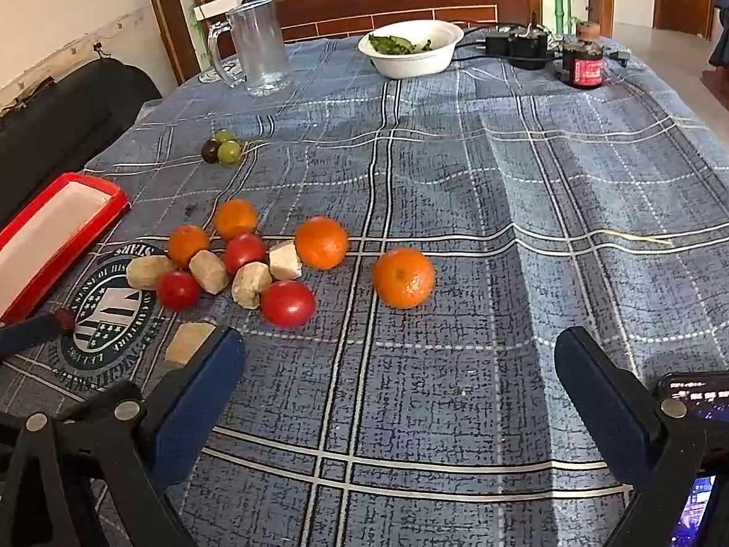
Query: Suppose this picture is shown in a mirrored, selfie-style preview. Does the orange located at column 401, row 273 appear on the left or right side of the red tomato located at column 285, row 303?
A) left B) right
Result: A)
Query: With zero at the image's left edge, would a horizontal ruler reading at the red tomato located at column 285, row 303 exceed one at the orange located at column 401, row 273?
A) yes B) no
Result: B)
